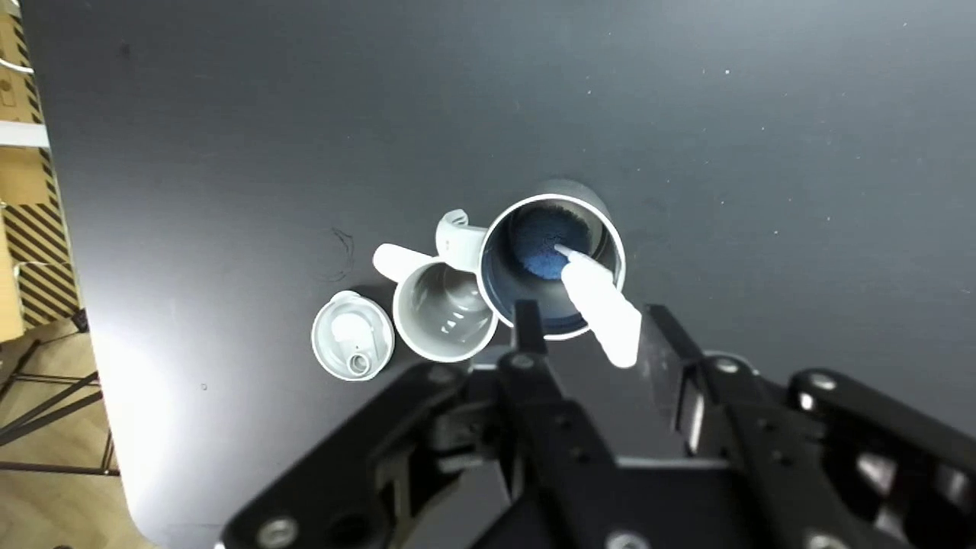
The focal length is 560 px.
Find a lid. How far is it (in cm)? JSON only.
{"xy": [351, 326], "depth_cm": 57.9}
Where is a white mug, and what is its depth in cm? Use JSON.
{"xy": [445, 321], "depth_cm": 53.2}
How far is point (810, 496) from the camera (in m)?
0.08
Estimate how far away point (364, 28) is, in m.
0.53
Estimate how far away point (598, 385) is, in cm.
57.0
